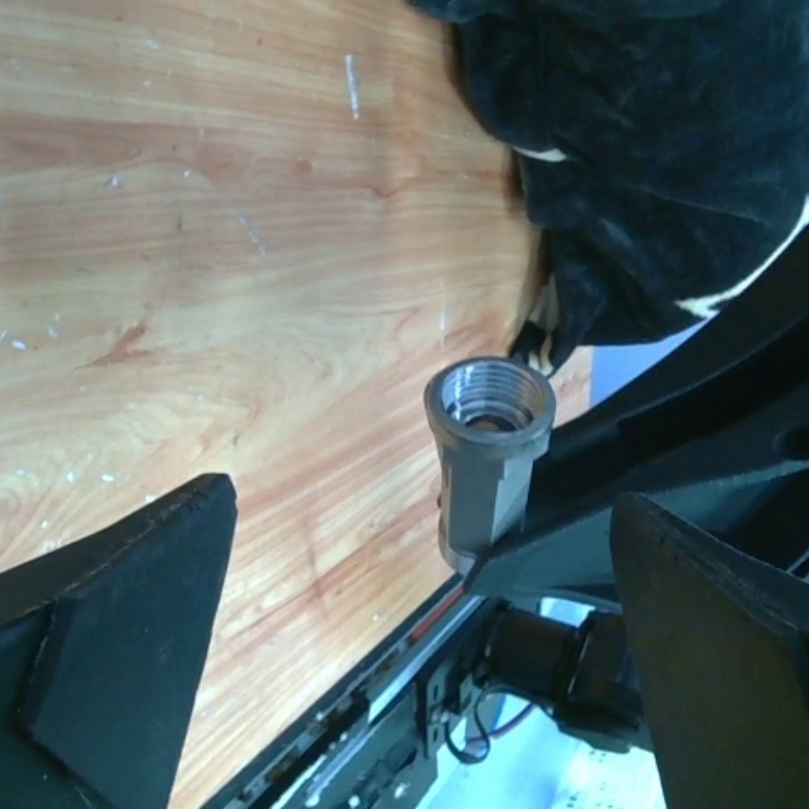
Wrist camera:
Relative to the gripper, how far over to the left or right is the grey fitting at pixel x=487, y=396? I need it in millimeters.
14 millimeters right
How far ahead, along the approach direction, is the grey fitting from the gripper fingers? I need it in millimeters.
20 millimeters
